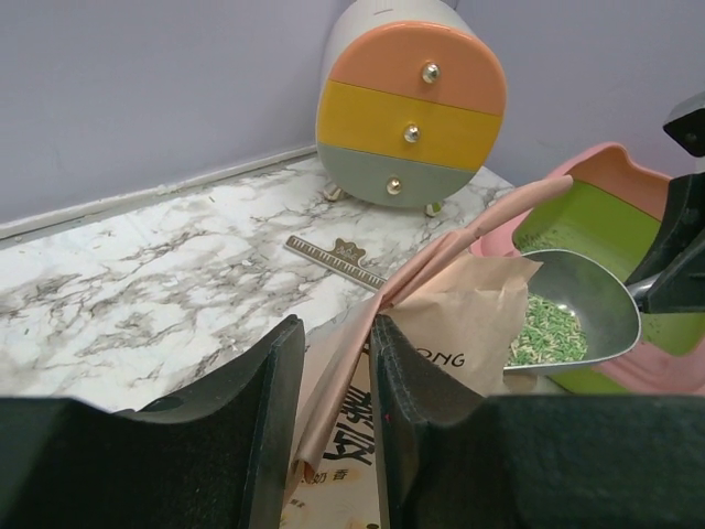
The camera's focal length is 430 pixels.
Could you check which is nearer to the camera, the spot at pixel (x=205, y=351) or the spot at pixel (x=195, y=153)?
the spot at pixel (x=205, y=351)
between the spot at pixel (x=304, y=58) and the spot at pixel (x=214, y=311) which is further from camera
the spot at pixel (x=304, y=58)
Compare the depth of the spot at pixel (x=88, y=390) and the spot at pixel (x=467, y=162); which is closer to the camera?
the spot at pixel (x=88, y=390)
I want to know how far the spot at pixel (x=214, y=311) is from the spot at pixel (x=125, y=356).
9.2 centimetres
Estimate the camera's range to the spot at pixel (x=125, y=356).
39.0 centimetres
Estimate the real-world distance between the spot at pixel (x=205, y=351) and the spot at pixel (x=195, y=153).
30.4 centimetres
